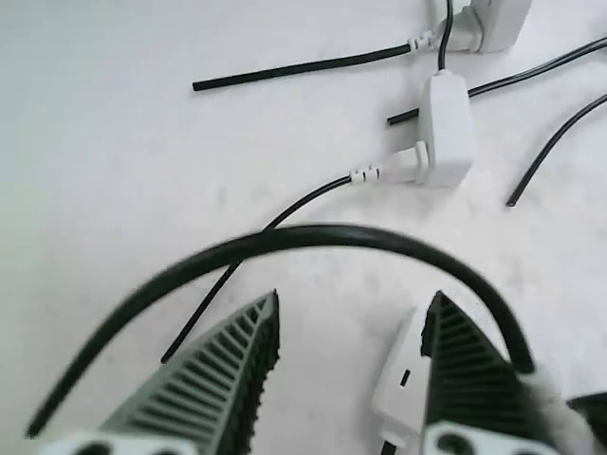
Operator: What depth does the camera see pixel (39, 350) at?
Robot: Approximately 197 millimeters.
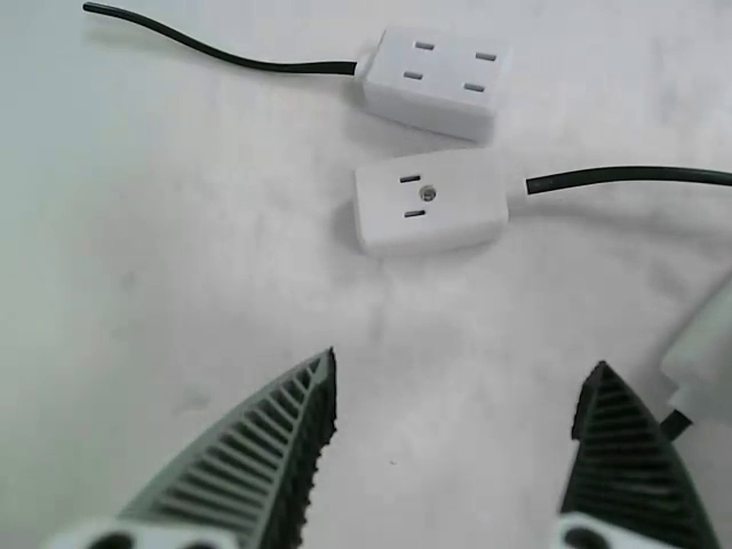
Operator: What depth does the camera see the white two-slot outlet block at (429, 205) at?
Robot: Approximately 158 millimeters.
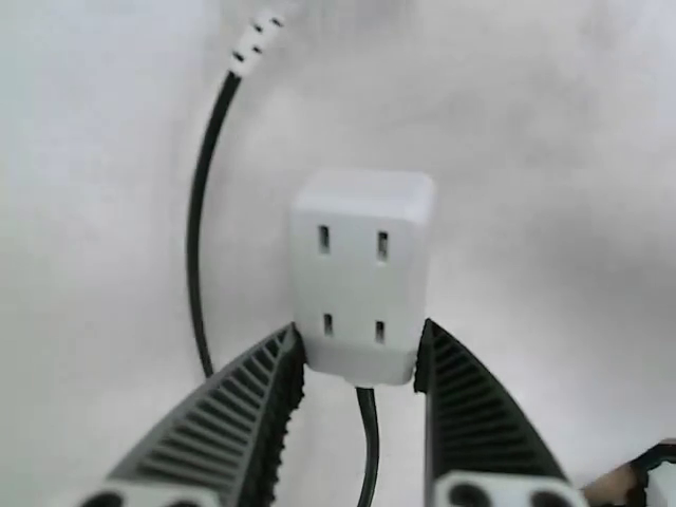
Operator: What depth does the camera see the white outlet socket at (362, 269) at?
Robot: Approximately 106 millimeters.
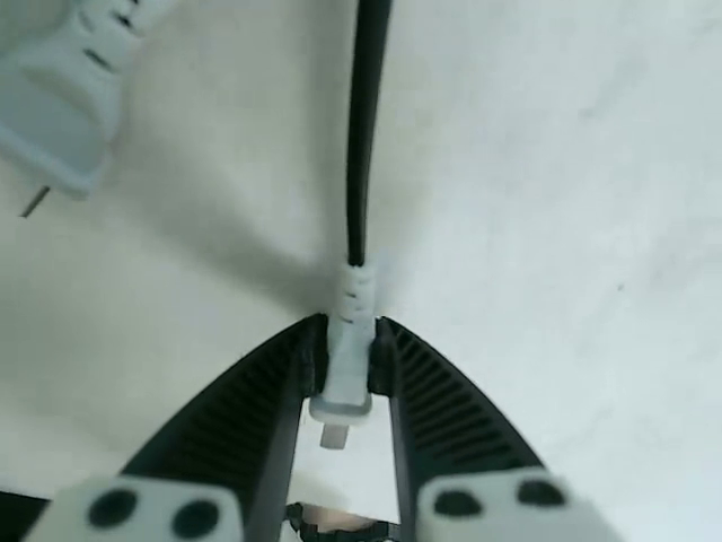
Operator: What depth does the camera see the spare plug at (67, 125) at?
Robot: Approximately 85 millimeters.
